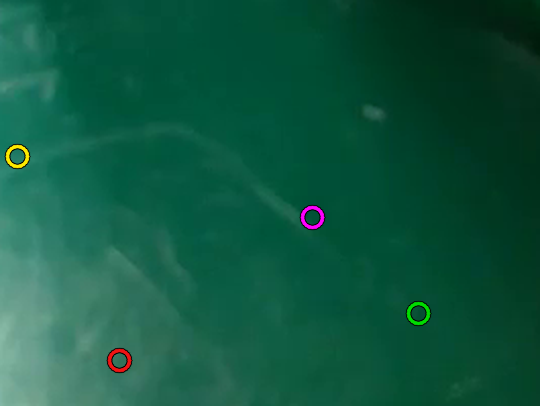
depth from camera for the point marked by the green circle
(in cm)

7.3

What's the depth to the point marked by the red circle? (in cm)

7.2

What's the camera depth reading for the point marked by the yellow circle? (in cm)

7.7

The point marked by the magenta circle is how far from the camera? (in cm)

7.5

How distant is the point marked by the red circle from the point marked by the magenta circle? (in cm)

1.4

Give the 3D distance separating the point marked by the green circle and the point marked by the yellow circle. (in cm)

2.6

